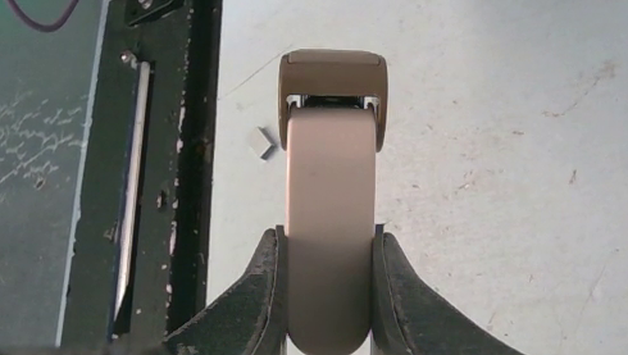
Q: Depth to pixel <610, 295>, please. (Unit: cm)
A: I'd estimate 24.0 centimeters.
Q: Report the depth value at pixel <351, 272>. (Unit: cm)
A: The depth is 13.4 centimeters.
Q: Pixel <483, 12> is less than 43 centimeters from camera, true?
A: Yes.
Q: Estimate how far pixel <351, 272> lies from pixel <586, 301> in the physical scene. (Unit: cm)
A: Around 16.3 centimeters, point to point.
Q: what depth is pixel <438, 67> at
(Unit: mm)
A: About 325 millimeters.
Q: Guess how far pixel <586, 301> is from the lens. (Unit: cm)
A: Roughly 24.5 centimeters from the viewpoint.
